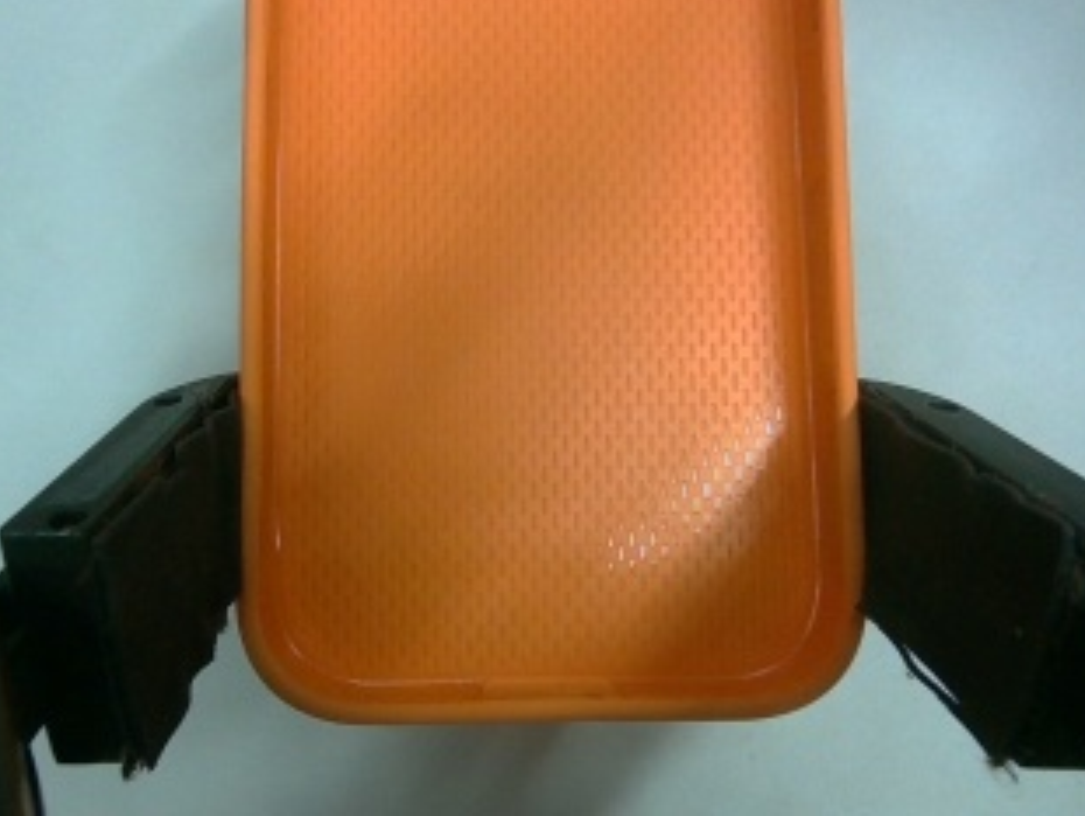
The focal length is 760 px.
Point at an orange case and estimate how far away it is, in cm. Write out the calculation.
Location: (547, 369)
Edges: (246, 348), (852, 348)
Span in pixels = 852 − 246 = 606 px
Physical span ≈ 6.9 cm
Distance = focal length × physical span / span in pixels = 760 × 6.9 / 606 = 8.7 cm
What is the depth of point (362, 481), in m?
0.090
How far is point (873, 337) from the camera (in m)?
0.150
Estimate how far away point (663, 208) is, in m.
0.094
